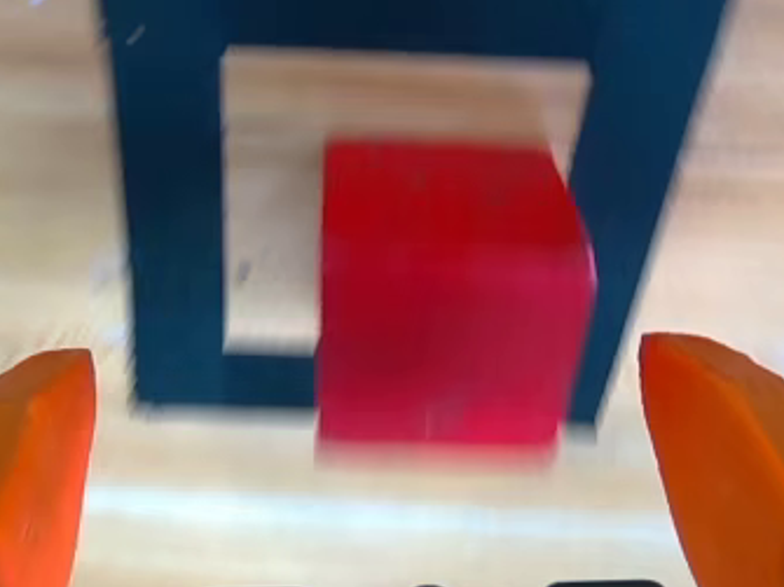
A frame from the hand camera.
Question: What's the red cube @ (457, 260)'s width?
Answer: I'd put it at 39 millimetres.

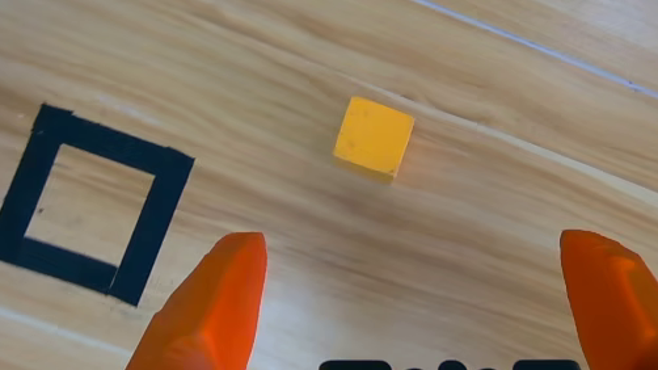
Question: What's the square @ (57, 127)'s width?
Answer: I'd put it at 101 millimetres.

